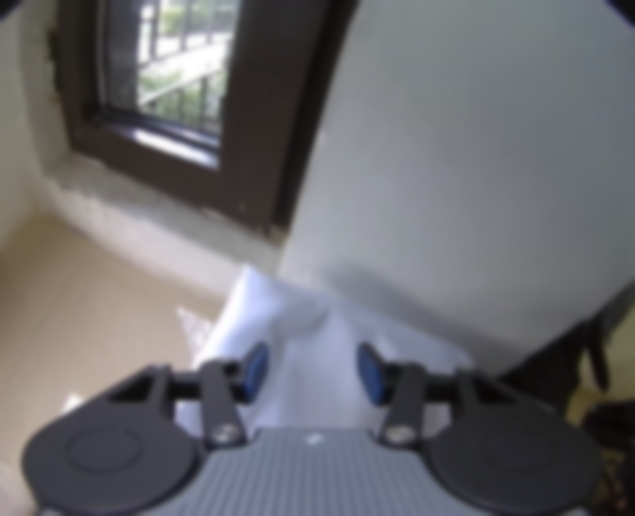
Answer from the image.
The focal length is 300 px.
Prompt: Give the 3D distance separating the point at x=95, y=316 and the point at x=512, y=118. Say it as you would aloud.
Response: forty-four centimetres

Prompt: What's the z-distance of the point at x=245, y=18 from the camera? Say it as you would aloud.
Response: fifteen centimetres

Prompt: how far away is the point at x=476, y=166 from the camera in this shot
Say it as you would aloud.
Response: fifteen centimetres

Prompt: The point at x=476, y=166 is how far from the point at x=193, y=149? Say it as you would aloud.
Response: twenty-five centimetres

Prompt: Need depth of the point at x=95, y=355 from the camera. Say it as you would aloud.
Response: twenty-seven centimetres

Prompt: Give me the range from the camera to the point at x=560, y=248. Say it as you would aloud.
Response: sixteen centimetres

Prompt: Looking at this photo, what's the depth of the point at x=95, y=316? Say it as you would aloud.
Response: twenty-nine centimetres

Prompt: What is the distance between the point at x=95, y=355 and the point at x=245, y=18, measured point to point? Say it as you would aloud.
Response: thirty-six centimetres

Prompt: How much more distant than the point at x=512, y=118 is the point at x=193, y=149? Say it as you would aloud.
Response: fourteen centimetres

